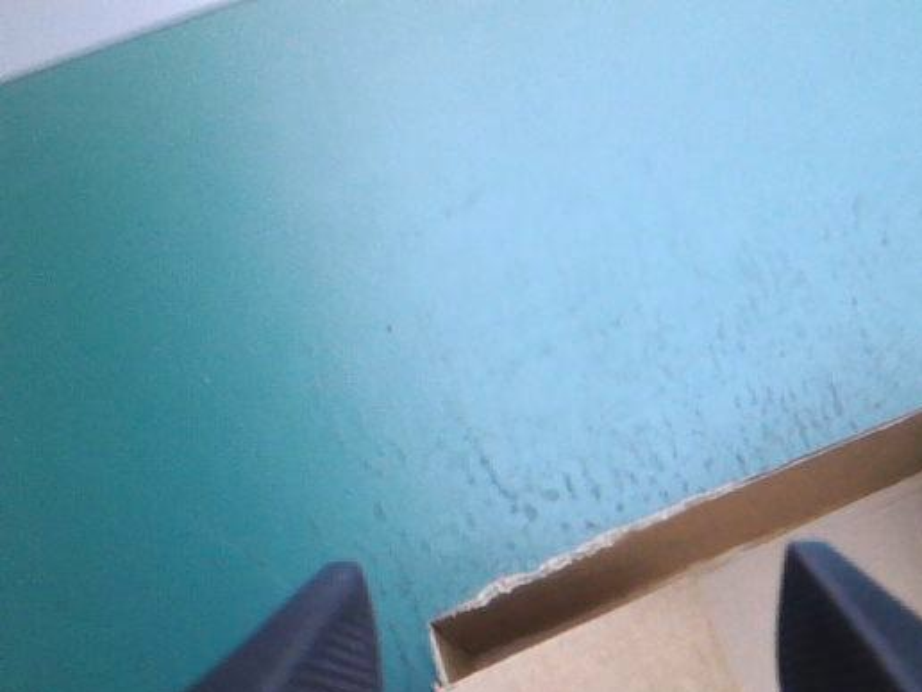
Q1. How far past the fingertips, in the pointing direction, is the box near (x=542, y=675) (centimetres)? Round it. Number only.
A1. 10

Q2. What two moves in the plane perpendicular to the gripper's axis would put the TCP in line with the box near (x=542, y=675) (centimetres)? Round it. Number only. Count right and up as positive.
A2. [-1, -9]

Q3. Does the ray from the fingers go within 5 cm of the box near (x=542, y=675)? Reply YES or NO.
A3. NO

